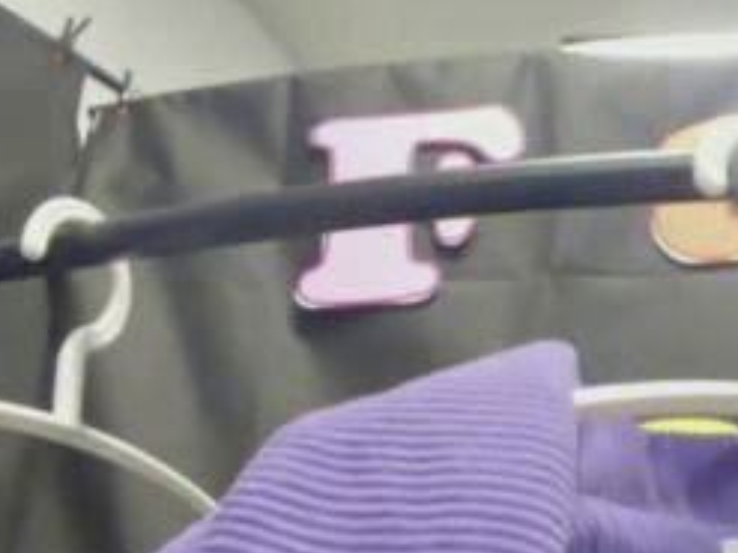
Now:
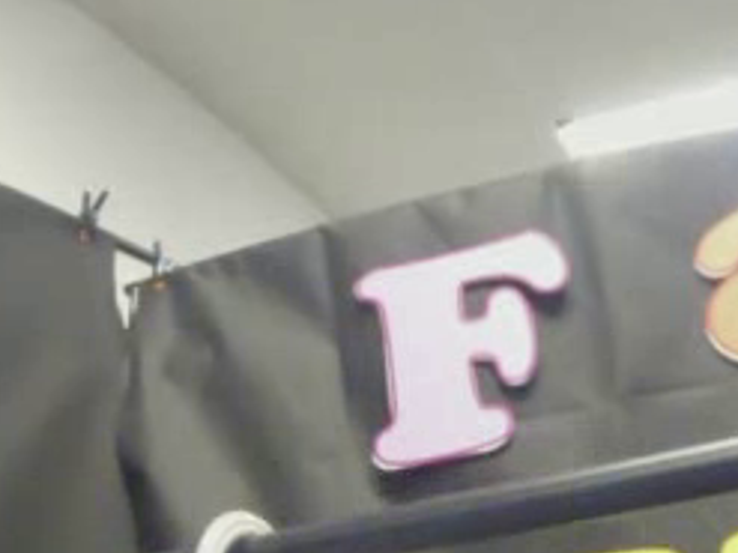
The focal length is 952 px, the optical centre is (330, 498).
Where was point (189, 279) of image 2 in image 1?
[153, 109]
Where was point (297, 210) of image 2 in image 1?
[273, 63]
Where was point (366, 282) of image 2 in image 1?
[322, 130]
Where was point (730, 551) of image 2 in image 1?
hidden
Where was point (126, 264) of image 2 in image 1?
[95, 89]
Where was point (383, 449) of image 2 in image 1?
[307, 287]
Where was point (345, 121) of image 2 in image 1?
[354, 2]
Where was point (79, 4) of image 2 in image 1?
out of view
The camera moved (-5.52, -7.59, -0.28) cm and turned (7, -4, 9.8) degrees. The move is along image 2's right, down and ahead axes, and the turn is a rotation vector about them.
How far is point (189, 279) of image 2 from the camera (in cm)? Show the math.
Match in image 1: (153, 109)
Lens distortion: too large to triangulate
Depth by eye ≈ 143.8 cm
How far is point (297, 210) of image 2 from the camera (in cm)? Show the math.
Match in image 1: (273, 63)
Lens distortion: too large to triangulate
Depth by eye ≈ 288.3 cm
